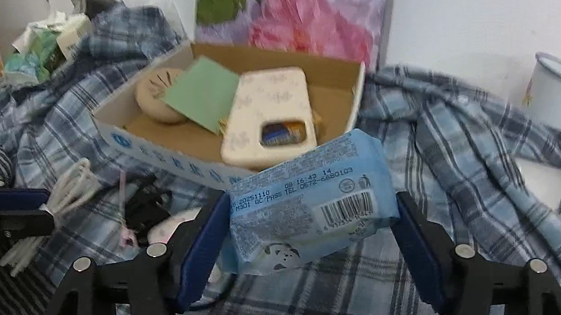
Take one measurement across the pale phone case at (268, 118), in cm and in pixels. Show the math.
True span ≈ 7.2 cm
Endpoints: (226, 124), (311, 113)
Span in pixels = sqrt((311 - 226)^2 + (124 - 113)^2) = 86 px
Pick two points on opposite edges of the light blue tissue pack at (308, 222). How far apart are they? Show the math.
True span ≈ 4.1 cm
Endpoints: (282, 163), (324, 256)
Span in pixels = sqrt((324 - 282)^2 + (256 - 163)^2) = 102 px
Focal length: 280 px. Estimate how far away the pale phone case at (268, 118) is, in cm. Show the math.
Depth = focal length * true span / span in pixels = 280 * 7.2 / 86 = 23.4 cm
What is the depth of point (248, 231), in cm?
10.0
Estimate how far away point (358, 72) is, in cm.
30.4
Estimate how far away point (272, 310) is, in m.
0.132
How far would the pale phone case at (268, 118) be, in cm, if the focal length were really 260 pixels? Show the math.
Depth = focal length * true span / span in pixels = 260 * 7.2 / 86 = 21.8 cm
